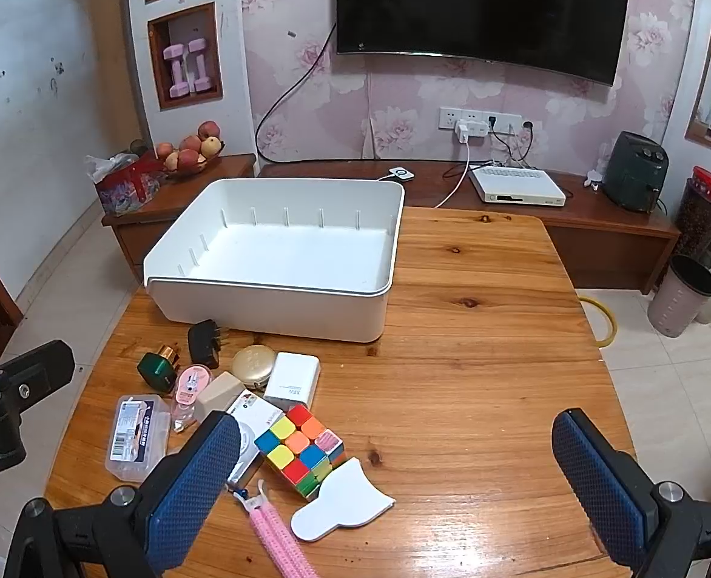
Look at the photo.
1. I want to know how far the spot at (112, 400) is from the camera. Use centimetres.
36.3 cm
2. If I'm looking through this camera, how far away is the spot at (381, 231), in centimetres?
57.0 cm
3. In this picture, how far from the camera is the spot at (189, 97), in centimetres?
118.1 cm
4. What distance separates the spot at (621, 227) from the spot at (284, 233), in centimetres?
120.4 cm
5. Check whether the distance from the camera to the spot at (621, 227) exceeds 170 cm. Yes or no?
no
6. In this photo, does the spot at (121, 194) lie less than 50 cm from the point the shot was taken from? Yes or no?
no
